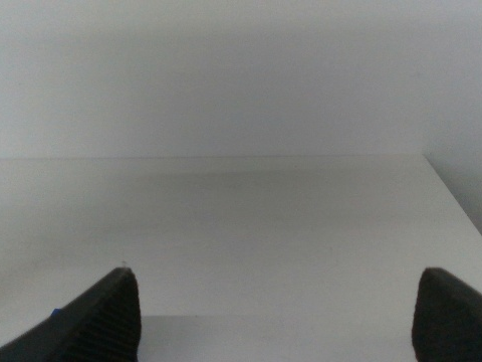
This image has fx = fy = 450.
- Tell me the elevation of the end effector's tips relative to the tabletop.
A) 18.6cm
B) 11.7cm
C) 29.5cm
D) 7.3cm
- A
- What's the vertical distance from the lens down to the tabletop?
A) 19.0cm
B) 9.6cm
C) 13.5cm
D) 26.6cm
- D
